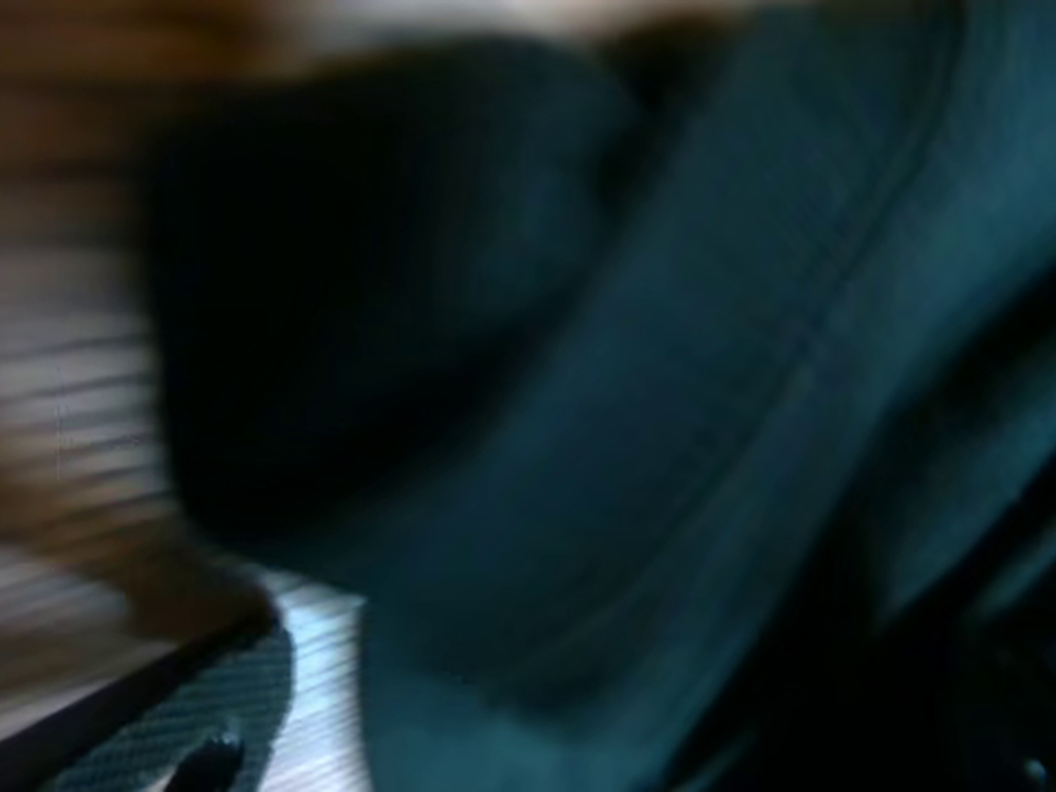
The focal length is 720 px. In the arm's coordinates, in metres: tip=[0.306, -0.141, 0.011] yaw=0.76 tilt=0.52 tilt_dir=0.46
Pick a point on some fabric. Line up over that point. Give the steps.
Fabric: at (786, 394)
Where the gripper would land: (567, 577)
Gap right in the picture: about 0.035 m
Gap up in the picture: about 0.022 m
Picture right, in the arm's axes = (cos(yaw), sin(yaw)) = (cos(0.76), sin(0.76)) = (0.725, 0.689)
Picture up, in the arm's axes = (-sin(yaw), cos(yaw)) = (-0.689, 0.725)
Move = gap right * picture right + gap up * picture up = 0.035 * (0.725, 0.689) + 0.022 * (-0.689, 0.725) = (0.010, 0.040) m
New position = tip + move = (0.306, -0.141) + (0.010, 0.040) = (0.316, -0.101) m
Distance to move = sqrt(0.010^2 + 0.040^2) = 0.041 m
Lined up to begin with (within 0.02 m)? 0.041 >= 0.02, so no
